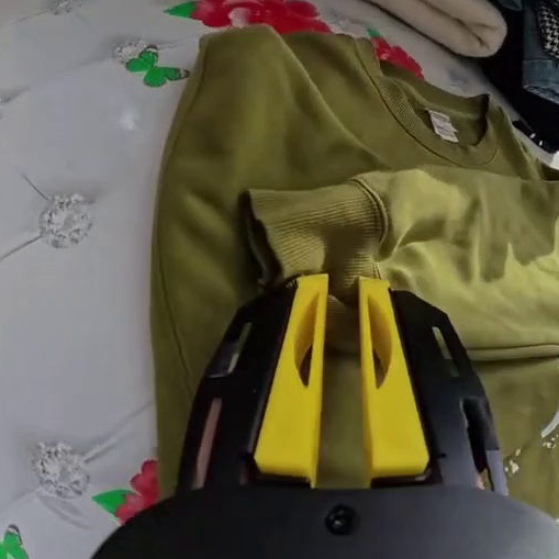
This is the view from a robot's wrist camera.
- I'd like the distance from the camera to point (182, 322).
- 0.140 m
- Which of point (168, 429) or point (530, 31) is the shorter distance from the camera?
- point (168, 429)
- depth of point (275, 305)
- 0.106 m
- Which is farther from the spot the photo was taken from, point (403, 242) or point (415, 108)?
- point (415, 108)
- From the camera, how far is point (360, 31)?
- 0.256 m
